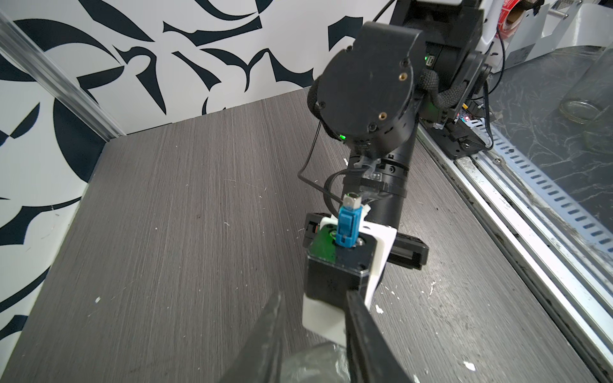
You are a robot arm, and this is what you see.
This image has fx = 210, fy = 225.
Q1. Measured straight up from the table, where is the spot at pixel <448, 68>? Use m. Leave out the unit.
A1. 0.226

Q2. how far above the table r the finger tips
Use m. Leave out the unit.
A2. 0.215

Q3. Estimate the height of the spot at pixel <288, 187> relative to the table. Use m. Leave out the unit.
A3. 0.000

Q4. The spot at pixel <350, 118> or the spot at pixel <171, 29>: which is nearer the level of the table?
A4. spot at pixel <171, 29>

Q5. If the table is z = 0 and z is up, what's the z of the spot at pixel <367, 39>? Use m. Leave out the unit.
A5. 0.263

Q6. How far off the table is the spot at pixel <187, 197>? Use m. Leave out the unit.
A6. 0.000

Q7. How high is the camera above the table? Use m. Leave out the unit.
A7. 0.322

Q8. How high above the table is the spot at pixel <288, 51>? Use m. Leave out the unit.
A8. 0.070

